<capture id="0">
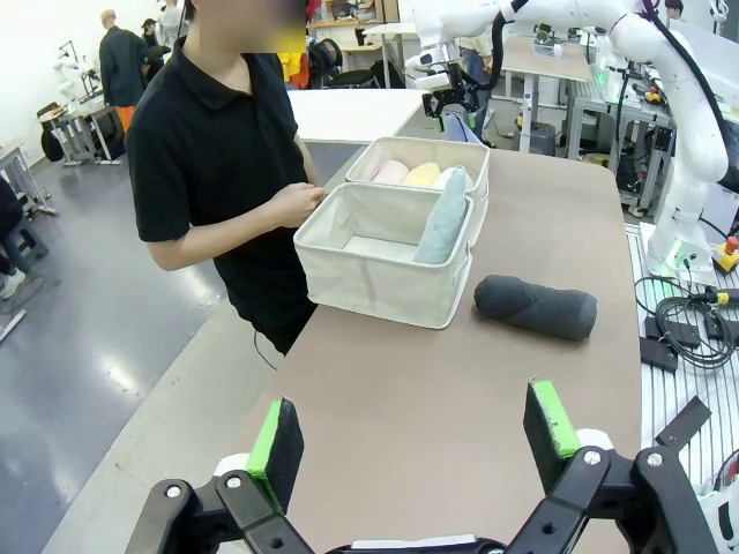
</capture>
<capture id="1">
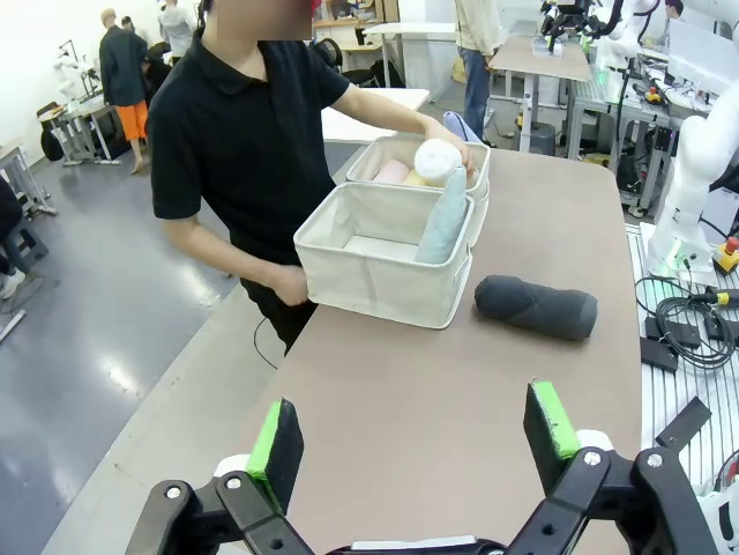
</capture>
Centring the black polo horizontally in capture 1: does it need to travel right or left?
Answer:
right
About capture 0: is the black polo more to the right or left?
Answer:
left
